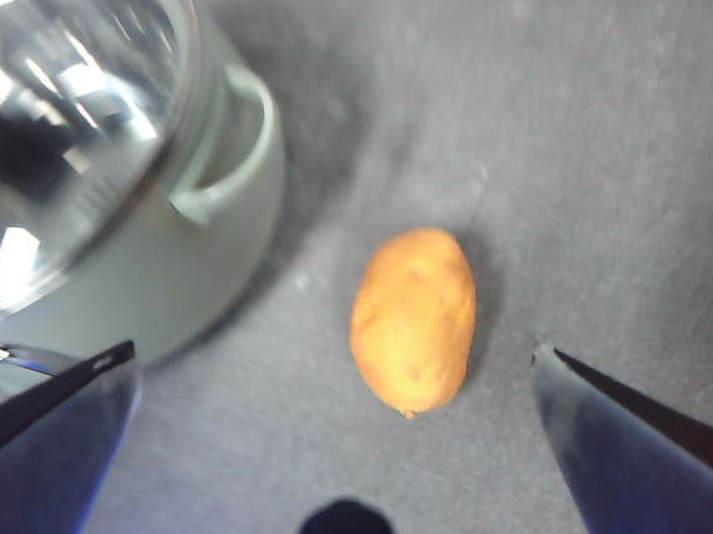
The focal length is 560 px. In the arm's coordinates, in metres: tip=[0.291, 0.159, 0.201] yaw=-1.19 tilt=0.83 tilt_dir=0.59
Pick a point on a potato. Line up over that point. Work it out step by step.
Potato: pixel (414, 319)
Where the gripper would land: (414, 443)
Offset right in the picture ≈ 0.008 m
Offset up in the picture ≈ 0.050 m
Picture right, in the arm's axes = (cos(yaw), sin(yaw)) = (cos(-1.19), sin(-1.19)) = (0.372, -0.928)
Picture up, in the arm's axes = (-sin(yaw), cos(yaw)) = (0.928, 0.372)
Move = offset right × picture right + offset up × picture up = 0.008 × (0.372, -0.928) + 0.050 × (0.928, 0.372) = (0.049, 0.011) m
New position = tip + move = (0.291, 0.159) + (0.049, 0.011) = (0.340, 0.170) m
Length of the move = √(0.049² + 0.011²) = 0.050 m
Lined up before the move (within 0.02 m)? 0.050 ≥ 0.02, so no
